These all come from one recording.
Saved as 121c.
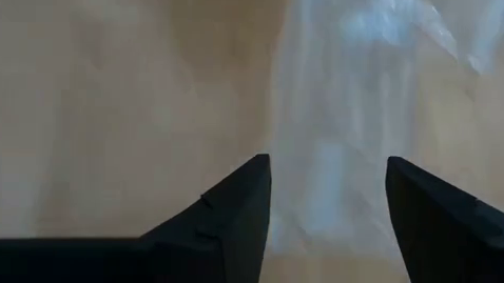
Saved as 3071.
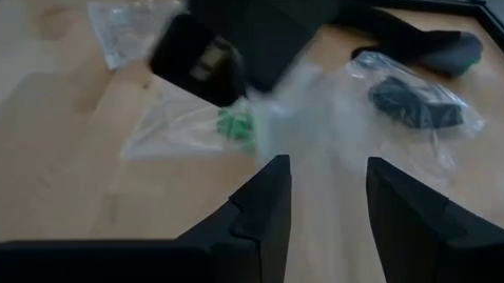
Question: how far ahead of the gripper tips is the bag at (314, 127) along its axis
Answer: Roughly 21.5 centimetres.

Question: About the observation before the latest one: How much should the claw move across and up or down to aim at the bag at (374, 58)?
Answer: The offset is 4.5 centimetres to the right and 0.8 centimetres up.

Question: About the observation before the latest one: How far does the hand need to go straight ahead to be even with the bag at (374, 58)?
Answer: Roughly 13.4 centimetres.

